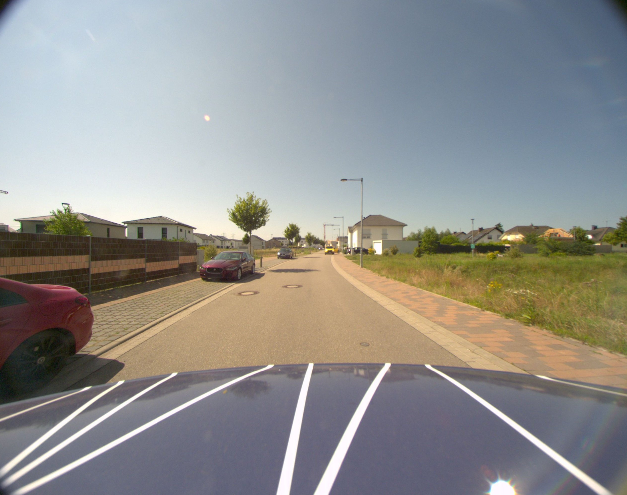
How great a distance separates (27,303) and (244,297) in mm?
5535

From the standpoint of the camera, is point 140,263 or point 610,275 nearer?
point 140,263

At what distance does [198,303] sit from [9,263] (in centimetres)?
417

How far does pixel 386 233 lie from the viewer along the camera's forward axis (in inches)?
1782

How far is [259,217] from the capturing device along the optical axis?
637 inches

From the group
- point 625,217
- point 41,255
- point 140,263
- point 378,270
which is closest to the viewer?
point 41,255

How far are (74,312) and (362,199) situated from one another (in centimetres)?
1549

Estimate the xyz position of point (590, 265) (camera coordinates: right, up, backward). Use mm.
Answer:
(23922, -1509, -19749)

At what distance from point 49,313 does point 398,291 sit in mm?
8440

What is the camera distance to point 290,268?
722 inches

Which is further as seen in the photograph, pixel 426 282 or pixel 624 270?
pixel 624 270

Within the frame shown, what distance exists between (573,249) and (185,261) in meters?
48.0

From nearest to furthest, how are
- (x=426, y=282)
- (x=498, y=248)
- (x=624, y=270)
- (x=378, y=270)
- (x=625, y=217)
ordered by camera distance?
(x=426, y=282) < (x=378, y=270) < (x=624, y=270) < (x=625, y=217) < (x=498, y=248)

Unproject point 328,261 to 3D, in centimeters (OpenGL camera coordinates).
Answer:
(177, -155, -2550)

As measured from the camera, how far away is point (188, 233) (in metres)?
52.4

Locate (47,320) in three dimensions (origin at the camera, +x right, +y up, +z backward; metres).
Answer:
(-3.18, -0.88, -2.68)

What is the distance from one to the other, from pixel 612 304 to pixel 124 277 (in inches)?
787

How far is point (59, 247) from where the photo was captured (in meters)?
6.35

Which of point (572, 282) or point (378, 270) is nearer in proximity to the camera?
point (378, 270)

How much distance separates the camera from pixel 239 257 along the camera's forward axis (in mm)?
12995

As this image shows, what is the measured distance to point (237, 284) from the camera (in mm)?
10858

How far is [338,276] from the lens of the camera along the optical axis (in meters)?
13.3

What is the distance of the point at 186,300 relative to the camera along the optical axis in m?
7.31
